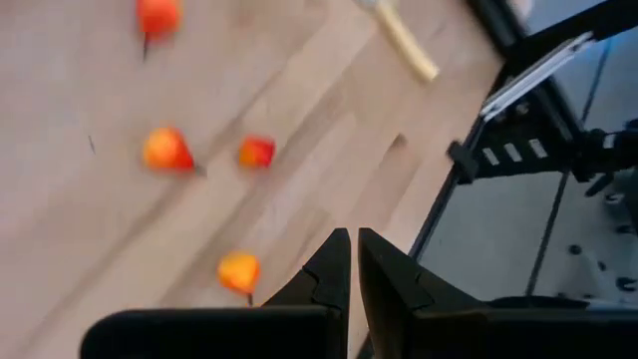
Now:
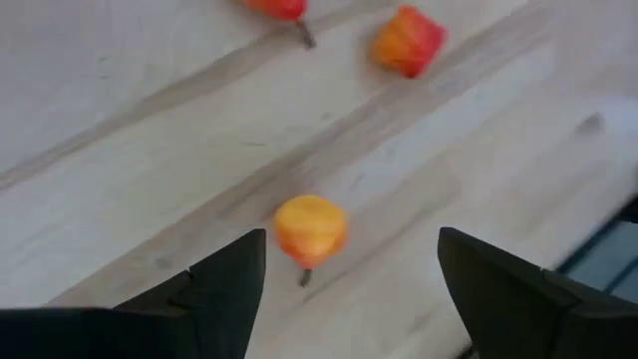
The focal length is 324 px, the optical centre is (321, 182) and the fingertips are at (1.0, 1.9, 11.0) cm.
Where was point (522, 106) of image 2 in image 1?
[347, 151]
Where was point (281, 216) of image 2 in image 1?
[219, 269]
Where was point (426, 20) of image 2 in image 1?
[259, 142]
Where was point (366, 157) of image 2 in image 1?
[260, 218]
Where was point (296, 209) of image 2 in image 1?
[225, 264]
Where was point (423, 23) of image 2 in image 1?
[258, 145]
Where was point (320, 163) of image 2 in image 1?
[232, 233]
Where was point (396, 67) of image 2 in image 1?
[258, 163]
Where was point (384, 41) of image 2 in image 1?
[243, 157]
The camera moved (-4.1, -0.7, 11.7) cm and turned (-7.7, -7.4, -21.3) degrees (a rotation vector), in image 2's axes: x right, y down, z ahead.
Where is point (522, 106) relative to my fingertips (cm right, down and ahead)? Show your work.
Match in image 1: (347, 151)
Lens distortion: small
Without the rotation = (347, 151) rotated by (7.7, 7.4, 21.3) degrees = (408, 126)
Parallax in x = 408 - 522 = -114 px
Pixels from centre = 408 - 321 = 87 px
Depth = (focal length · move right - pixels from centre · move ahead) / parallax = (324 · (-4.1) - 87 · 11.7) / (-114) = (-1328.4 - 1017.9) / (-114) = -2346.3 / (-114) = 20.6 cm
Right of the camera ≈ 13.0 cm
Down from the camera ≈ -4.9 cm
From the fingertips = (right, down, depth) - fingertips = (13.0, -4.9, 20.6) - (1.0, 1.9, 11.0) = (12.0, -6.8, 9.6) cm
If I closed now, would that point be between the fingertips? no
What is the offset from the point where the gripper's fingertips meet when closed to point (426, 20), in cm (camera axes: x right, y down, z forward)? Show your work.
Match in image 1: (259, 142)
Lens distortion: small
Without the rotation = (259, 142) rotated by (7.7, 7.4, 21.3) degrees = (327, 86)
Parallax in x = 327 - 426 = -99 px
Pixels from centre = 327 - 321 = 6 px
Depth = (focal length · move right - pixels from centre · move ahead) / parallax = (324 · (-4.1) - 6 · 11.7) / (-99) = (-1328.4 - 70.2) / (-99) = -1398.6 / (-99) = 14.1 cm
Right of the camera = (x - centre x) · depth / focal length = (426 - 321) · 14.1 / 324 = 4.6 cm
Down from the camera = (y - centre y) · depth / focal length = (20 - 182) · 14.1 / 324 = -7.0 cm
From the fingertips = (right, down, depth) - fingertips = (4.6, -7.0, 14.1) - (1.0, 1.9, 11.0) = (3.6, -8.9, 3.1) cm
If I closed now, would that point be between the fingertips? no
